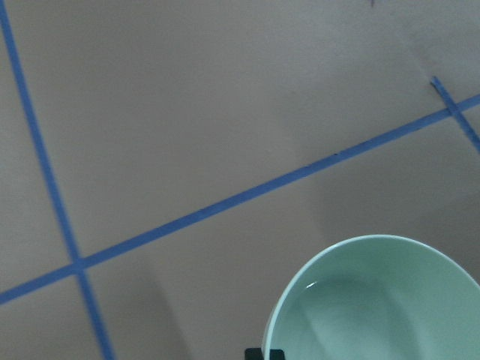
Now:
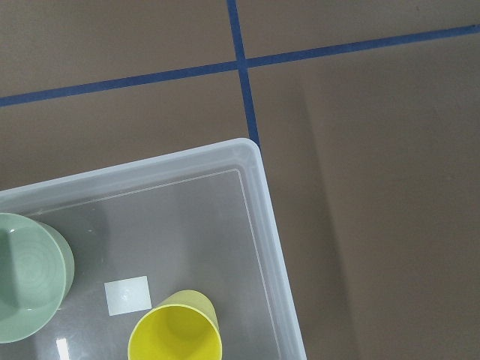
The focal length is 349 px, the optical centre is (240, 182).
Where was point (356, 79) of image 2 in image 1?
[217, 250]
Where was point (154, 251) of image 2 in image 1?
out of view
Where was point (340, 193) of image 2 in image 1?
out of view
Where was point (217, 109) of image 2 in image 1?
[54, 330]
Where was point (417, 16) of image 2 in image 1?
[270, 160]
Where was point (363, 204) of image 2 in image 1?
out of view
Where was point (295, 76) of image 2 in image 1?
[143, 265]
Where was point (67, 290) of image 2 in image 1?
out of view
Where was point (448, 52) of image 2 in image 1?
[316, 190]
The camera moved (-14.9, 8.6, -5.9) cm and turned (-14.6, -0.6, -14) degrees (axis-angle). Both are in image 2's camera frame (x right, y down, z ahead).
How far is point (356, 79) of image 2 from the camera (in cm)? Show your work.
Same point in image 1: (217, 250)
Lens distortion: small
Without the rotation = (217, 250) rotated by (14.6, 0.6, 14) degrees = (216, 154)
Disparity in x = 216 − 356 = -140 px
Pixels from centre = 216 − 240 = -24 px
Depth = (focal length × move right − pixels from centre × move ahead) ÷ disparity = (349 × (-14.9) − (-24) × (-5.9)) ÷ (-140) = (-5200.1 − 141.6) ÷ (-140) = -5341.7 ÷ (-140) = 38.2 cm
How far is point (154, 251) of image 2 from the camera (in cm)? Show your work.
Same point in image 1: out of view, so can't triangulate
Estimated depth ≈ 36.7 cm
